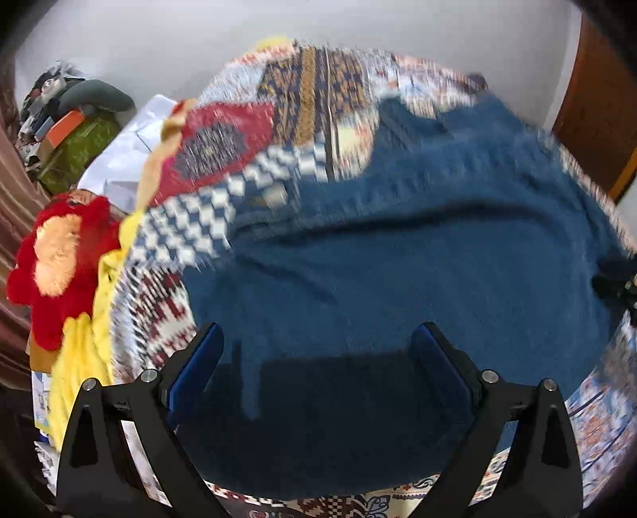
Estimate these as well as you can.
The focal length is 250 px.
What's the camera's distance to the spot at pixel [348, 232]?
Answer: Somewhere near 0.159m.
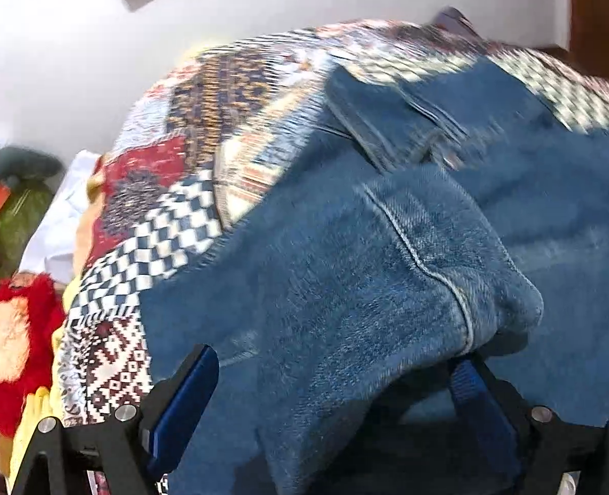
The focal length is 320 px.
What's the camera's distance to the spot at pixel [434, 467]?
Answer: Somewhere near 0.106m.
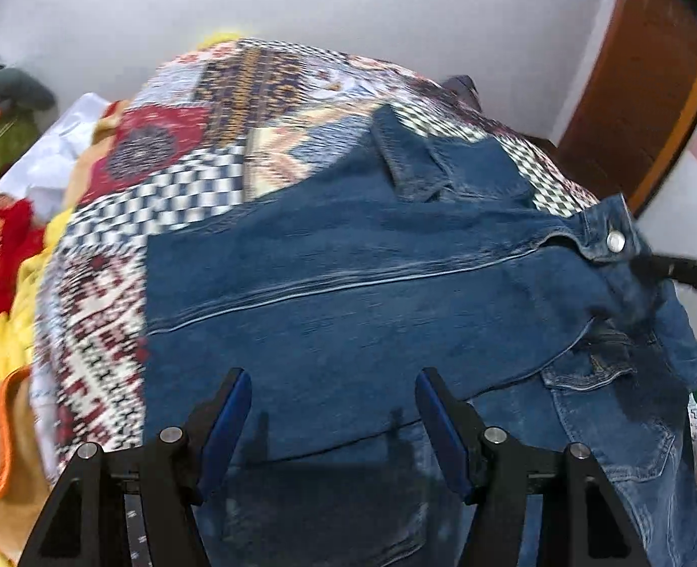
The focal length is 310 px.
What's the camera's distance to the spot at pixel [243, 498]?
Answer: Somewhere near 0.142m.
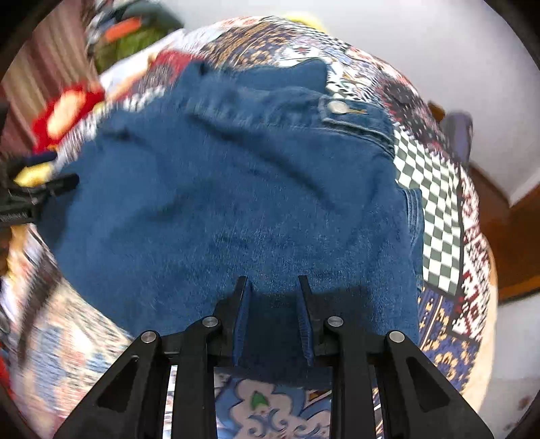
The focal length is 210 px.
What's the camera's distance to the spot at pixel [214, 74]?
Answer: Somewhere near 0.181m.
